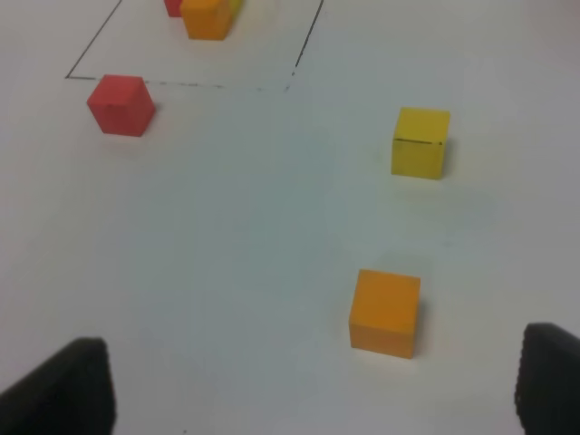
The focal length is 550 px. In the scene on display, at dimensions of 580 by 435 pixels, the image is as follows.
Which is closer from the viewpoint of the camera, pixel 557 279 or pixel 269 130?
pixel 557 279

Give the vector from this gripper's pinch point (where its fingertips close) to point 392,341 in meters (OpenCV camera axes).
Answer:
(0.061, 0.048, 0.231)

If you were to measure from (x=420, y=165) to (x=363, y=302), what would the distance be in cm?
14.9

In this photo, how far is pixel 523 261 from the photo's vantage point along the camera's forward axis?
0.405 meters

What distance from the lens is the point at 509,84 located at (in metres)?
0.525

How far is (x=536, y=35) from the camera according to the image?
1.863 feet

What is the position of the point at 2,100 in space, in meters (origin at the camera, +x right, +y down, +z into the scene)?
(-0.302, -0.123, 0.582)

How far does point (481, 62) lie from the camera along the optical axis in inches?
21.61

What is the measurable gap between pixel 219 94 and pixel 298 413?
1.085 ft

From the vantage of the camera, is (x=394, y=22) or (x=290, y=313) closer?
(x=290, y=313)

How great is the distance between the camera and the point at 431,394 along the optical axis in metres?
0.351

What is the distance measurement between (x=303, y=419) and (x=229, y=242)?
0.151 metres

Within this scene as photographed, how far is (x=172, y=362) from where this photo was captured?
0.380 m

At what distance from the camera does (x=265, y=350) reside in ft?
1.245

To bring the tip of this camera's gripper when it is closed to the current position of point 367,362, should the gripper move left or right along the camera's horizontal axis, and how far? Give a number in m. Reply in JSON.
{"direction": "right", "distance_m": 0.048}

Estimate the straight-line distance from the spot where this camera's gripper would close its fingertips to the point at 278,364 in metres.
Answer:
0.261

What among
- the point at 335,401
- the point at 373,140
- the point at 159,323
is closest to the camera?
the point at 335,401

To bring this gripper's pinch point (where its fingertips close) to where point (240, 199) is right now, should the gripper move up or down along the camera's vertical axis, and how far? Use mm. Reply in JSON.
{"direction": "up", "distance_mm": 45}

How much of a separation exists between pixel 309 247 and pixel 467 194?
0.136 metres

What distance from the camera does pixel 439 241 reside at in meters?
0.422

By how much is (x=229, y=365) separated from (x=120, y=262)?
0.129 meters

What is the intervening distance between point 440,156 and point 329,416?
0.709 feet

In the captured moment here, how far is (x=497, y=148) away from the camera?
476 millimetres

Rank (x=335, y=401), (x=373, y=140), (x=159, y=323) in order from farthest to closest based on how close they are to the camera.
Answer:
(x=373, y=140), (x=159, y=323), (x=335, y=401)

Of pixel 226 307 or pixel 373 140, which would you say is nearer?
pixel 226 307

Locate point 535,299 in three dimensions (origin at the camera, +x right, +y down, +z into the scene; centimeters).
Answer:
(16.8, 5.6, 38.5)

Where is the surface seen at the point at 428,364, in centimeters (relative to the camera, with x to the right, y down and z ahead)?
(8.9, 9.6, 36.3)
